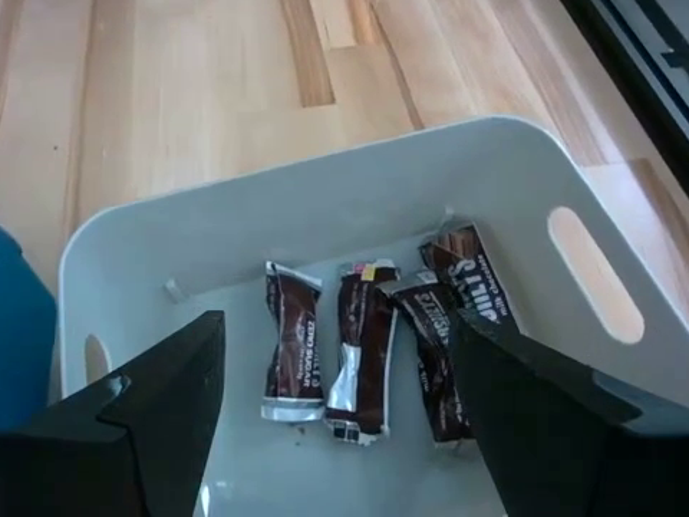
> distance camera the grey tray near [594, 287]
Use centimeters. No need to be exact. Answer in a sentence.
Along the camera's viewing axis, the grey tray near [594, 287] is 20 centimetres out.
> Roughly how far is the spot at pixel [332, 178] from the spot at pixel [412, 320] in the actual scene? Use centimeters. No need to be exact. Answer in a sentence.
The distance of the spot at pixel [332, 178] from the spot at pixel [412, 320] is about 7 centimetres.
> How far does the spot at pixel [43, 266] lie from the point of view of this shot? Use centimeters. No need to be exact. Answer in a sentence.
The depth at the spot at pixel [43, 266] is 24 centimetres.
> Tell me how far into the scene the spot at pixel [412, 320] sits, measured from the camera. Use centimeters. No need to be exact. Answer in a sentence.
Measured from the camera, the spot at pixel [412, 320] is 22 centimetres away.
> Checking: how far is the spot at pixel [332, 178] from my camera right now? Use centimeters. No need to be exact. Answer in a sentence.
From the look of it, the spot at pixel [332, 178] is 19 centimetres from the camera.
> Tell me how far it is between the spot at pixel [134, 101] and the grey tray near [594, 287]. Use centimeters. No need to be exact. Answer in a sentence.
The distance of the spot at pixel [134, 101] from the grey tray near [594, 287] is about 28 centimetres.
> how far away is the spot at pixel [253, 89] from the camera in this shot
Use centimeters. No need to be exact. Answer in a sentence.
The depth at the spot at pixel [253, 89] is 30 centimetres.
